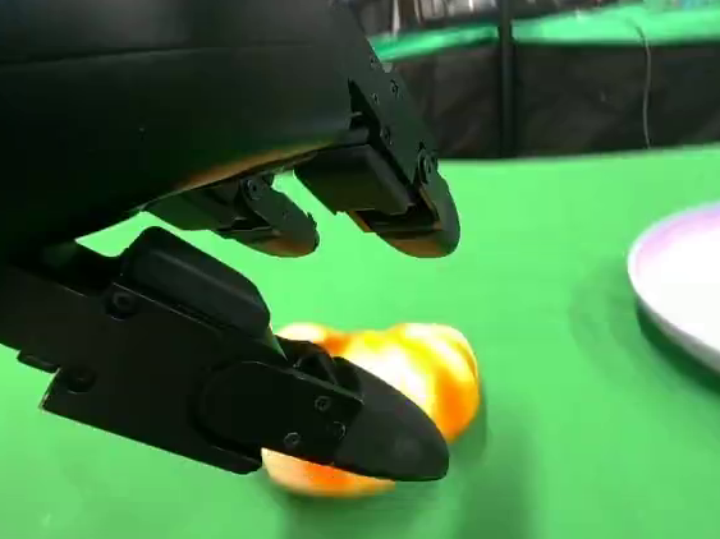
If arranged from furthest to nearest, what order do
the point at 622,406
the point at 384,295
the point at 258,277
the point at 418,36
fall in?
the point at 418,36, the point at 258,277, the point at 384,295, the point at 622,406

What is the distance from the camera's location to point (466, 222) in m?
0.426

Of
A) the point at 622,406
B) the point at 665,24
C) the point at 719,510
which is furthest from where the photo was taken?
the point at 665,24

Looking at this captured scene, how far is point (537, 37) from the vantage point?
33.25 inches

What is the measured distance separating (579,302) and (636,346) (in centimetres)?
4.9

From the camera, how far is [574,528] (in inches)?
6.80

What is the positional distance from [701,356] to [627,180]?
0.275m

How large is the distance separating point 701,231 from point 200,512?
309mm

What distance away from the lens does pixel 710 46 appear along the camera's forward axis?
2.626ft

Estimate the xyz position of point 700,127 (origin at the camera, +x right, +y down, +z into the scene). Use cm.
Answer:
(58.3, -24.6, 85.5)

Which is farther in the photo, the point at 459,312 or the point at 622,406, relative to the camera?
the point at 459,312

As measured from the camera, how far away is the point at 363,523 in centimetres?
19.0

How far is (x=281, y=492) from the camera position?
20.8cm

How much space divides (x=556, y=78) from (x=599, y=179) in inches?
19.19

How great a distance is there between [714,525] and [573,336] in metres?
0.114

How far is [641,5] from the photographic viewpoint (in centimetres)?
101.0

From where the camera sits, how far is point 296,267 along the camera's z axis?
402 mm

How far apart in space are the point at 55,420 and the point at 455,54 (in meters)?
0.833

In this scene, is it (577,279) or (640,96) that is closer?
(577,279)

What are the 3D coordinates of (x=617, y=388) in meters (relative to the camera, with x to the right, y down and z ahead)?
(0.117, 0.055, 0.227)

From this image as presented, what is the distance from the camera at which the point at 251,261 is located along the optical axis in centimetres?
42.6

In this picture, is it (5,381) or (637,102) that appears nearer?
(5,381)

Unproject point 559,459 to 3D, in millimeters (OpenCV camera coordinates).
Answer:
(80, 76, 199)
